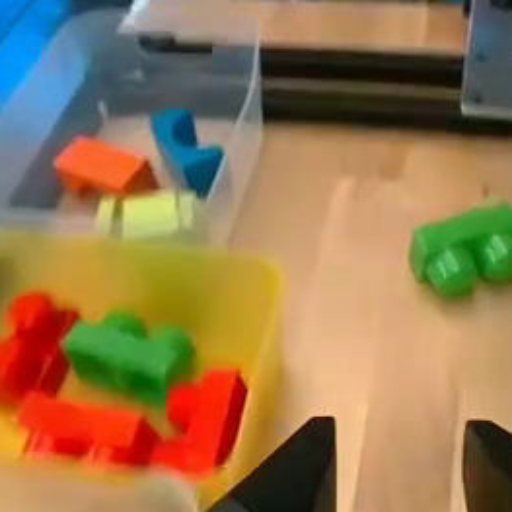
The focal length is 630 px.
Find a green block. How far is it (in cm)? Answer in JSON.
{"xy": [466, 248], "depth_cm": 37.2}
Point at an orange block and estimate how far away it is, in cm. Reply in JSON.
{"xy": [98, 168], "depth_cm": 41.4}
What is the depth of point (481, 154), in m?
0.450
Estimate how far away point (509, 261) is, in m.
0.369
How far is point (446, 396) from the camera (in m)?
0.345
